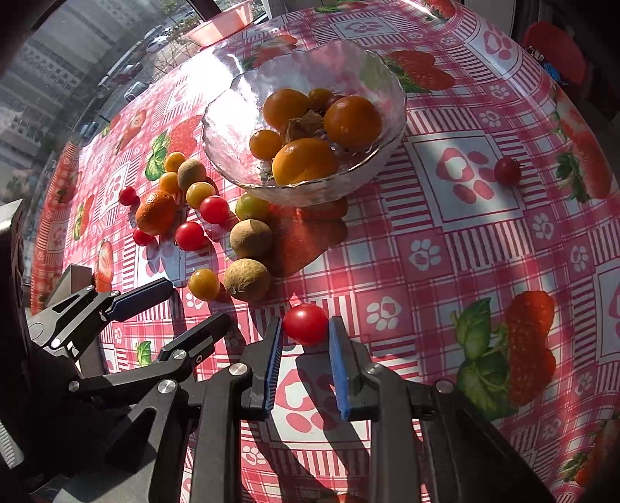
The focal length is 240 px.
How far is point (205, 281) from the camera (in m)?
0.144
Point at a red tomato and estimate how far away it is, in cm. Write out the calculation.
Position in the image: (305, 323)
Opposite edges: (303, 345), (307, 303)
Apparent size = sqrt((307 - 303)^2 + (345 - 303)^2) = 42 px
Actual size ≈ 2.2 cm
Depth = focal length * actual size / apparent size = 240 * 2.2 / 42 = 12.6 cm
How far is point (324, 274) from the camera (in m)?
0.139
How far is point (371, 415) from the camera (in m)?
0.065
